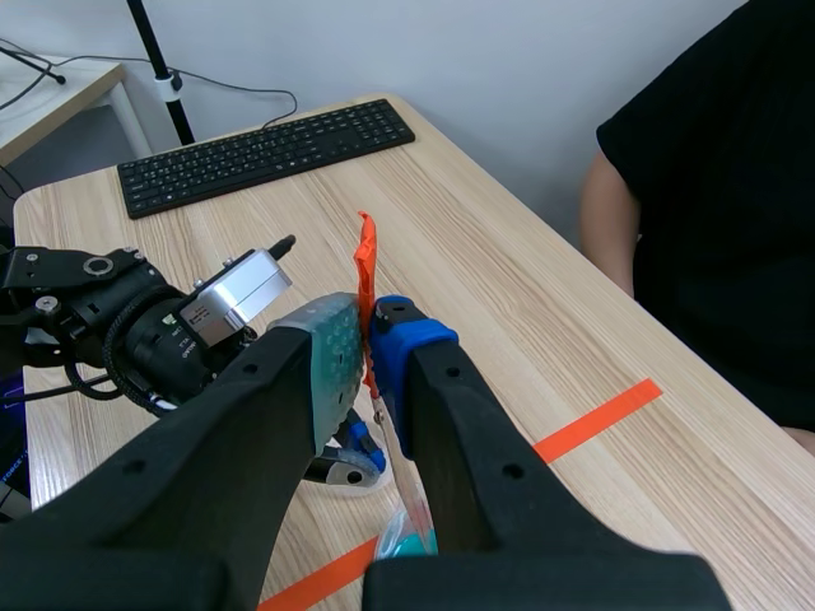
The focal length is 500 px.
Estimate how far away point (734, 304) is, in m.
0.592
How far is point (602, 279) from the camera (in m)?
0.582
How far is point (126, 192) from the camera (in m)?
0.664
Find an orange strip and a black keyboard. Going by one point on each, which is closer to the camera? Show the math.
Orange strip: pixel (340, 572), depth: about 38.1 cm
Black keyboard: pixel (196, 172), depth: about 69.2 cm
Compare the depths: 38.1 < 69.2
Closer: orange strip
